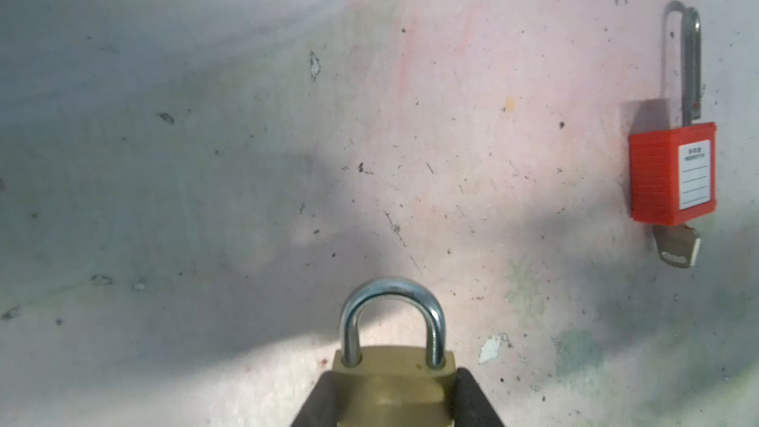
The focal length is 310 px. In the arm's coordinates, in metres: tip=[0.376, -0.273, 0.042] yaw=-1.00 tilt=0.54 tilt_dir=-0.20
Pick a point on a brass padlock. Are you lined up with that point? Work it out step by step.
Brass padlock: pixel (393, 381)
Spot straight below the gripper: (390, 384)
Error right in the image ≈ -0.002 m
Error up in the image ≈ 0.007 m
Image right, in the arm's axes = (cos(yaw), sin(yaw)) = (cos(-1.00), sin(-1.00)) = (0.540, -0.841)
Image up, in the arm's axes = (-sin(yaw), cos(yaw)) = (0.841, 0.540)
Move = error right × image right + error up × image up = -0.002 × (0.540, -0.841) + 0.007 × (0.841, 0.540) = (0.005, 0.005) m
New position = tip + move = (0.376, -0.273) + (0.005, 0.005) = (0.381, -0.268) m
Distance to move = √(0.005² + 0.005²) = 0.007 m
Lined up (within 0.02 m)? 0.007 < 0.02, so yes
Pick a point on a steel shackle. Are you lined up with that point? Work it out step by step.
Steel shackle: pixel (360, 298)
Spot straight below the gripper: (390, 384)
Error right in the image ≈ -0.010 m
Error up in the image ≈ 0.028 m
Image right, in the arm's axes = (cos(yaw), sin(yaw)) = (cos(-1.00), sin(-1.00)) = (0.540, -0.841)
Image up, in the arm's axes = (-sin(yaw), cos(yaw)) = (0.841, 0.540)
Move = error right × image right + error up × image up = -0.010 × (0.540, -0.841) + 0.028 × (0.841, 0.540) = (0.018, 0.024) m
New position = tip + move = (0.376, -0.273) + (0.018, 0.024) = (0.394, -0.249) m
Distance to move = √(0.018² + 0.024²) = 0.030 m
Lined up (within 0.02 m)? 0.030 ≥ 0.02, so no
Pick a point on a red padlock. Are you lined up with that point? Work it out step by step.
Red padlock: pixel (672, 156)
Spot straight below the gripper: (390, 384)
Error right in the image ≈ 0.153 m
Error up in the image ≈ 0.067 m
Image right, in the arm's axes = (cos(yaw), sin(yaw)) = (cos(-1.00), sin(-1.00)) = (0.540, -0.841)
Image up, in the arm's axes = (-sin(yaw), cos(yaw)) = (0.841, 0.540)
Move = error right × image right + error up × image up = 0.153 × (0.540, -0.841) + 0.067 × (0.841, 0.540) = (0.139, -0.092) m
New position = tip + move = (0.376, -0.273) + (0.139, -0.092) = (0.515, -0.365) m
Distance to move = √(0.139² + (-0.092)²) = 0.167 m
Lined up (within 0.02 m)? 0.167 ≥ 0.02, so no
